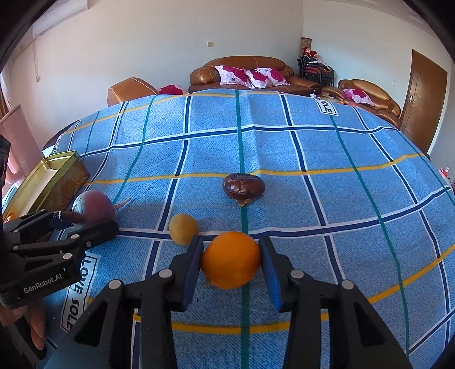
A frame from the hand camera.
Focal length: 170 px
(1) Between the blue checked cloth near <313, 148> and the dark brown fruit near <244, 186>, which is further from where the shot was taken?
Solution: the blue checked cloth
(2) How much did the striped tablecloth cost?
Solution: The photo can't show what the tablecloth cost.
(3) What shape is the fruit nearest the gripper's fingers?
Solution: Round, like a ball
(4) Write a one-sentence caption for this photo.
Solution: A black gripper reaches toward fruit on a table covered with a blue striped cloth, with brown sofas in the background.
